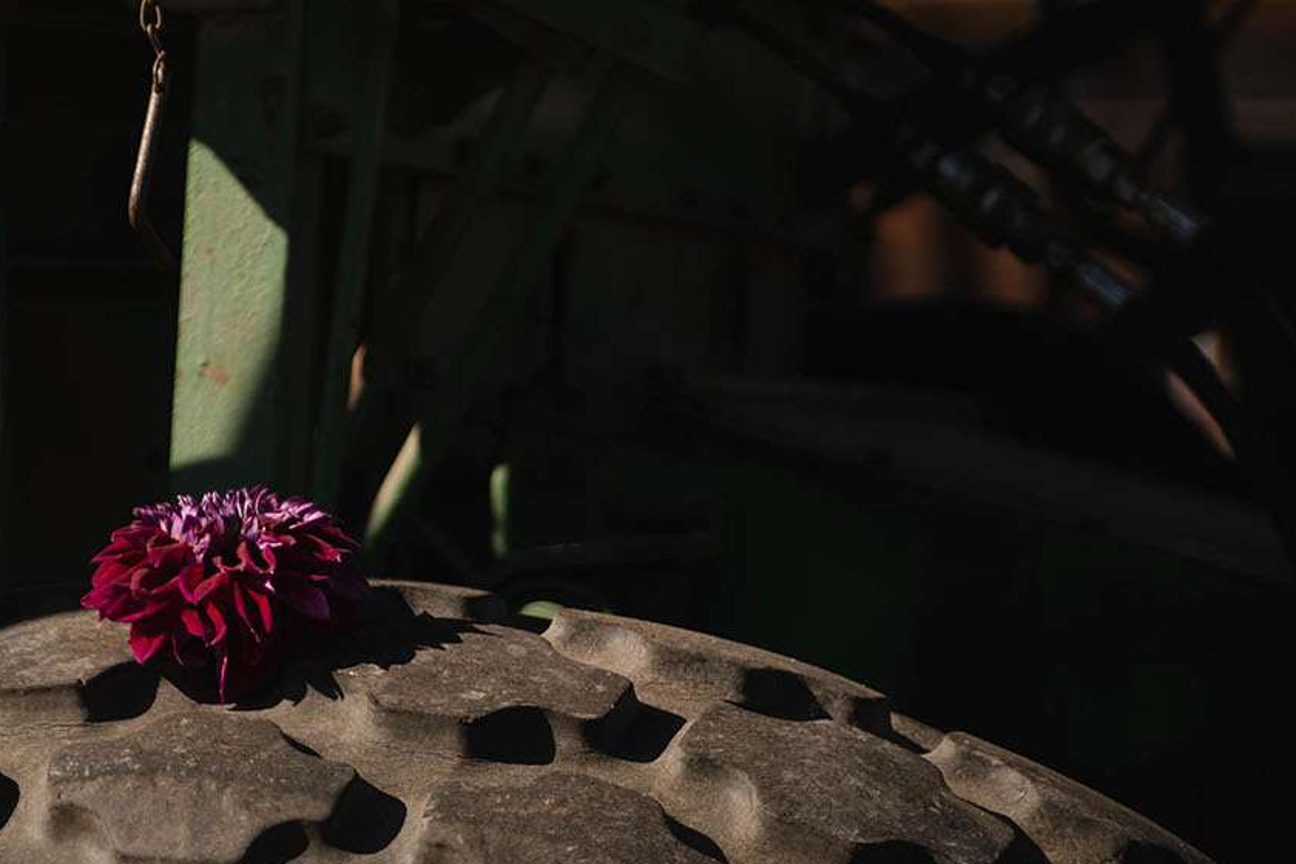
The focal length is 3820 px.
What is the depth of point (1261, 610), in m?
2.019
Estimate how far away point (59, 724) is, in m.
1.490
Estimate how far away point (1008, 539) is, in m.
2.057
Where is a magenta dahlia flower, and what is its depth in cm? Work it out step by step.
Pixel: (227, 582)
Edges: (88, 583), (364, 582)
Size in the image = sqrt((364 - 88)^2 + (583 - 582)^2) = 276 px
Actual size: about 10.9 cm
Depth = focal length * actual size / size in the image = 3820 * 10.9 / 276 = 150.9 cm
